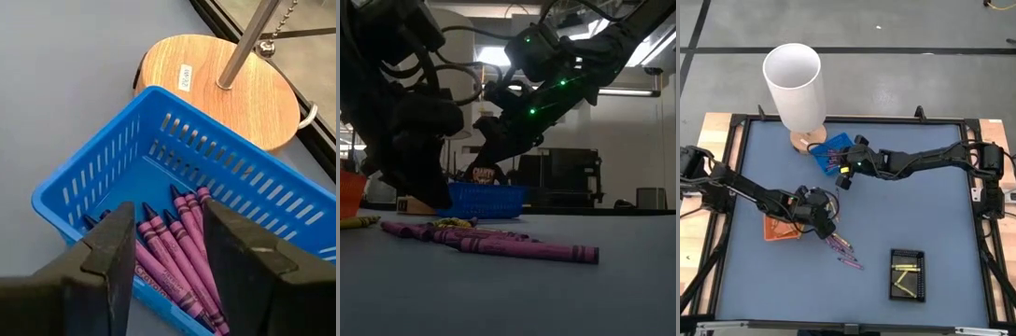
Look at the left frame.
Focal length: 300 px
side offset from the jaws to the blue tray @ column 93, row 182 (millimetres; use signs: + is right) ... -37
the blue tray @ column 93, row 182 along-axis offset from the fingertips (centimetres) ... 7.1
